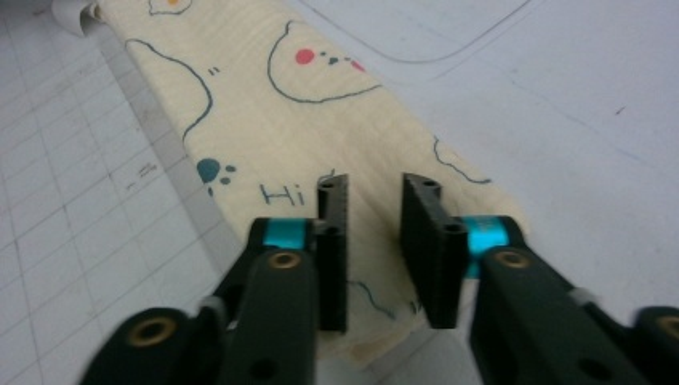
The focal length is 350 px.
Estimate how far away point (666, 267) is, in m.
0.097
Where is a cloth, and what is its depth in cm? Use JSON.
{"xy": [285, 117], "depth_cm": 11.5}
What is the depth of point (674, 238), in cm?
10.0
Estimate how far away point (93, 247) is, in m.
0.140
